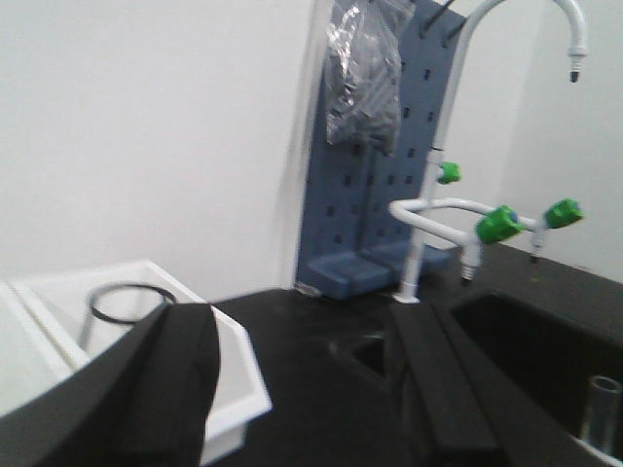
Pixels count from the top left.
Query: Guess how far pixel (579, 23) is from the lens. Measure in inches. Number only.
Result: 24.4
Query: Guess how far pixel (208, 133) is from the lens. Measure in inches. Number only.
Result: 26.7
Query: Guess how far pixel (411, 217) is from the lens. Measure in inches. Number only.
Result: 28.6
Query: Guess how far pixel (575, 161) is from the lens. Measure in inches. Number only.
Result: 50.2
